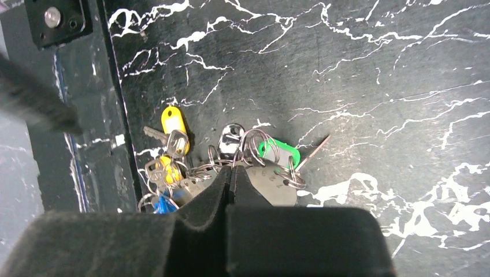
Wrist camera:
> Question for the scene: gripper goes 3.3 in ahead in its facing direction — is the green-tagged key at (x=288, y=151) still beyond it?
No.
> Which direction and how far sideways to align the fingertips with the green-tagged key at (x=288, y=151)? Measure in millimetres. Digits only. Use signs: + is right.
43
